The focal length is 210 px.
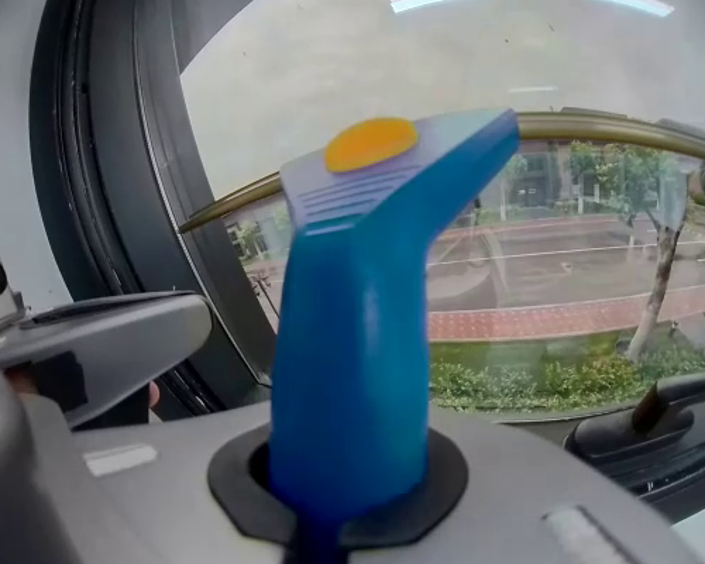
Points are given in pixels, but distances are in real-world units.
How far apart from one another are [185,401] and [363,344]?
0.260 meters

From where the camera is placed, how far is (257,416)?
6.8cm

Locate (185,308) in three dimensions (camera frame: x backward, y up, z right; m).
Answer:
(-0.074, -0.011, -0.069)

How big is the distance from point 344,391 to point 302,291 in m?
0.027

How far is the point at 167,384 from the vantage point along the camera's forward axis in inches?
6.79

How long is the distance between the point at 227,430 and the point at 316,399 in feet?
0.131

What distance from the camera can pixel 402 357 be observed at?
0.175 feet

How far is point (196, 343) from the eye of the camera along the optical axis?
7.9cm

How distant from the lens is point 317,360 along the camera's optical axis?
50 mm

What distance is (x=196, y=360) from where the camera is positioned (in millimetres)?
185

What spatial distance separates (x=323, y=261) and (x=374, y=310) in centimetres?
1.7

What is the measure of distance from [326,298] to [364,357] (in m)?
0.017

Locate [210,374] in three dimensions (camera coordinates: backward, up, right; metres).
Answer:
(-0.196, -0.101, -0.155)

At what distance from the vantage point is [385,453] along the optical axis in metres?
0.049

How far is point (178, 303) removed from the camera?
2.86 inches

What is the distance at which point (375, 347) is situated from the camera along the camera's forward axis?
0.166 ft

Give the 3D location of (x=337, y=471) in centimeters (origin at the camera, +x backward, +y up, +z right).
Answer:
(-4.8, -5.3, -0.4)

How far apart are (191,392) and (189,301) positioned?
185mm
